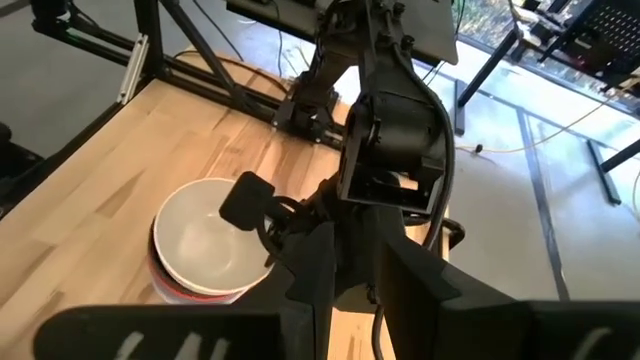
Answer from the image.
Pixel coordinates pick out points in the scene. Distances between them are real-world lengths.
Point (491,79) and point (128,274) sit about 3701 millimeters from each other.
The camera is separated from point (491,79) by 3361 millimeters.
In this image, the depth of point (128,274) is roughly 508 millimeters.
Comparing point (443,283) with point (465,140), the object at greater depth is point (465,140).
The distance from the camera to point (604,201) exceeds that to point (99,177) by 2052 millimeters.
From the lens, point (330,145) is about 807 millimeters away.
